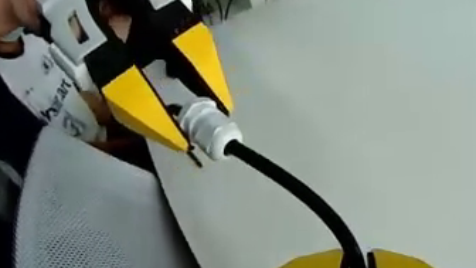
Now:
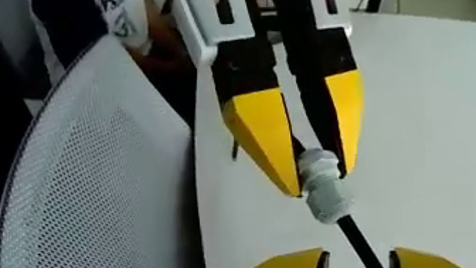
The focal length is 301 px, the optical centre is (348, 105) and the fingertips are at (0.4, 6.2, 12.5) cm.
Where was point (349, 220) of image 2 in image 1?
[240, 145]
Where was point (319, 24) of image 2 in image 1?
[156, 6]
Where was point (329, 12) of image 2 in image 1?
out of view
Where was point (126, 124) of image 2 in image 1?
[95, 193]
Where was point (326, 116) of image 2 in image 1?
[188, 71]
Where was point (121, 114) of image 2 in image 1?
[84, 186]
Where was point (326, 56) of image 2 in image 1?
[170, 26]
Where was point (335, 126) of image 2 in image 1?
[197, 75]
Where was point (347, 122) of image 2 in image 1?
[209, 68]
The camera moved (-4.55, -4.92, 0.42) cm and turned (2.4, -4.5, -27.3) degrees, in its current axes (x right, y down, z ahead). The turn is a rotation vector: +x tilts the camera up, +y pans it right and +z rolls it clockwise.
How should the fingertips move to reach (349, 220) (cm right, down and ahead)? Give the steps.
Same point in image 1: (240, 145)
Lens distortion: small
With the camera's turn undone = (240, 145) rotated by (-2.4, 4.5, 27.3) degrees = (256, 109)
Shift in y = 109 - 220 = -111 px
Pixels from centre = 109 - 105 = 4 px
Depth = (focal length * move down - pixels from centre * move ahead) / shift = (301 * (-4.92) - 4 * 0.42) / (-111) = (-1480.92 - 1.68) / (-111) = -1482.6 / (-111) = 13.4 cm
Right of the camera: about 0.1 cm
Down from the camera: about 5.3 cm
From the fingertips = (right, down, depth) - fingertips = (0.1, 5.3, 13.4) - (0.4, 6.2, 12.5) = (-0.3, -0.9, 0.9) cm
Would closing now pinch that exact spot? maybe
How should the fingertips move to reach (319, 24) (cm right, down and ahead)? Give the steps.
Same point in image 1: (156, 6)
Lens distortion: too large to triangulate
Depth: about 13.8 cm
Right of the camera = (x - centre x) * depth / focal length = (319 - 348) * 13.8 / 301 = -1.3 cm
Down from the camera = (y - centre y) * depth / focal length = (24 - 105) * 13.8 / 301 = -3.7 cm
From the fingertips = (right, down, depth) - fingertips = (-1.3, -3.7, 13.8) - (0.4, 6.2, 12.5) = (-1.7, -9.9, 1.3) cm
Would closing now pinch that exact spot? no
